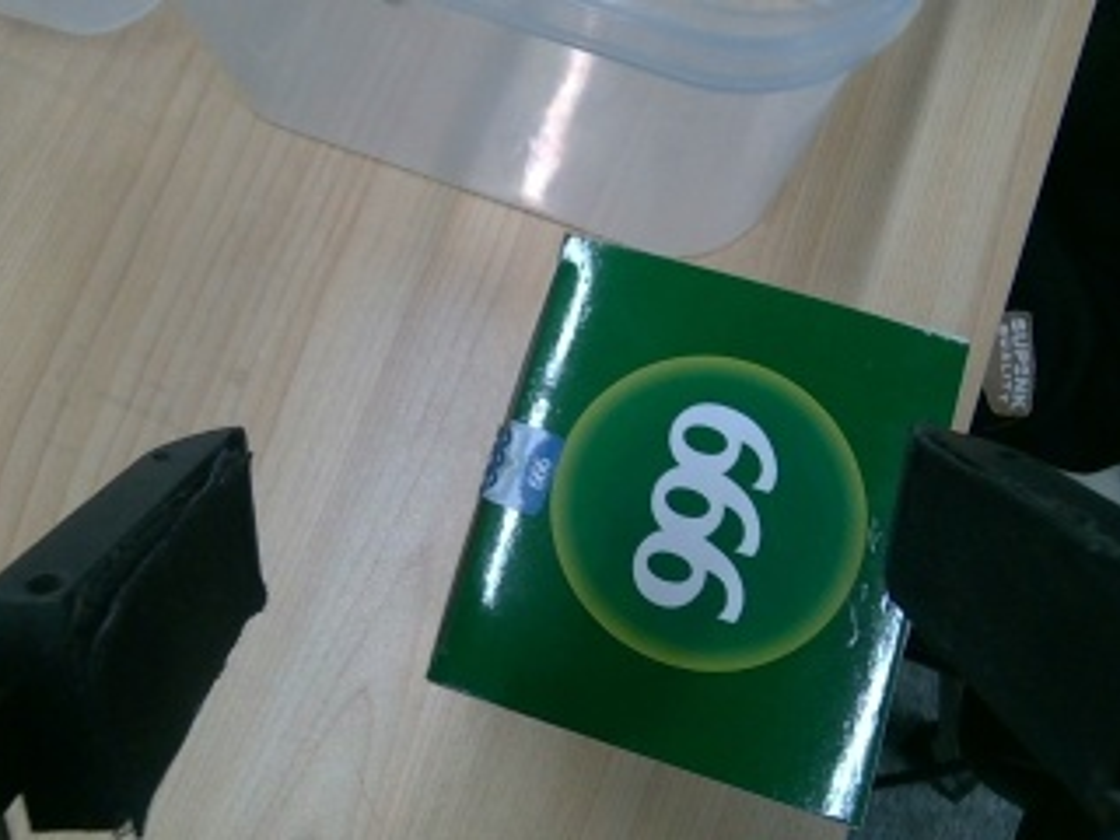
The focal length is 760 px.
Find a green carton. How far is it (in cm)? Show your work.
Position in the image: (670, 621)
Edges: (641, 755), (775, 287)
Size in the image = sqrt((775 - 641)^2 + (755 - 287)^2) = 487 px
Real size ≈ 8.6 cm
Distance = focal length * real size / size in the image = 760 * 8.6 / 487 = 13.4 cm
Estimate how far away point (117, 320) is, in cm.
23.5
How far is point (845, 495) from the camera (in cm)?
13.2
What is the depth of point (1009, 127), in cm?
22.4
